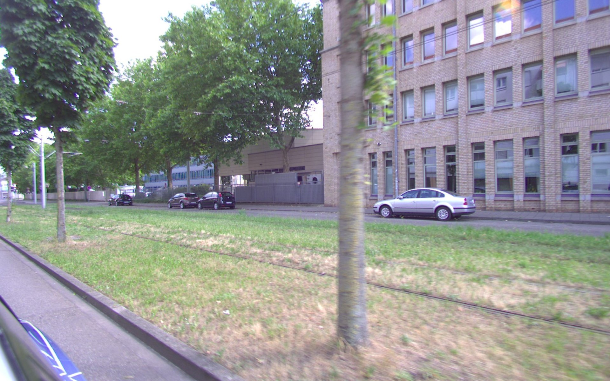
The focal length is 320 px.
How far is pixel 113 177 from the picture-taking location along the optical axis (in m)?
52.4

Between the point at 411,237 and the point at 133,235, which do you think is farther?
the point at 133,235

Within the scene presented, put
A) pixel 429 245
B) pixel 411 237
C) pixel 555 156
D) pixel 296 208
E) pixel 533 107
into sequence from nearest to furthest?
pixel 429 245 → pixel 411 237 → pixel 533 107 → pixel 296 208 → pixel 555 156

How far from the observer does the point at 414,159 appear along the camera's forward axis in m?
21.5

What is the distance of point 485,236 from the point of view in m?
8.52

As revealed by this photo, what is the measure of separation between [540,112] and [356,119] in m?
17.1

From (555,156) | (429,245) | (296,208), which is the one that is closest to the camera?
(429,245)

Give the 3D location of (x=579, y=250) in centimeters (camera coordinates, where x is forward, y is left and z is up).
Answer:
(657, -578, -123)

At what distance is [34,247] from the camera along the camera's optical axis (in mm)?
8881

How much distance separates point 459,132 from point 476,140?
0.96 metres

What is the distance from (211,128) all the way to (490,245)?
17.7 m

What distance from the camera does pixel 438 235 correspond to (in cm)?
912

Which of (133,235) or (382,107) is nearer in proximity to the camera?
(382,107)

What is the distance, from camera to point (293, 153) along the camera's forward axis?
29.9 meters

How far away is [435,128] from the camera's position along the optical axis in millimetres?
18252

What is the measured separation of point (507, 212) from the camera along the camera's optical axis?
1550 centimetres

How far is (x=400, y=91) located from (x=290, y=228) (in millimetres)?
9841

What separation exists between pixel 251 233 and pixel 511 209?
534 inches

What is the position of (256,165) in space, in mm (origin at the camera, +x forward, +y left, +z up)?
(33426, 4604, 2404)

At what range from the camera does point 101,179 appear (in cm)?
5857

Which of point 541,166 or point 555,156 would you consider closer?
point 541,166

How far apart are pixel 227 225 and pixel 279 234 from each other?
4119mm

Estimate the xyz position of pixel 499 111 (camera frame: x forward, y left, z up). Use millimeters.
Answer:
(16186, -10166, 3860)
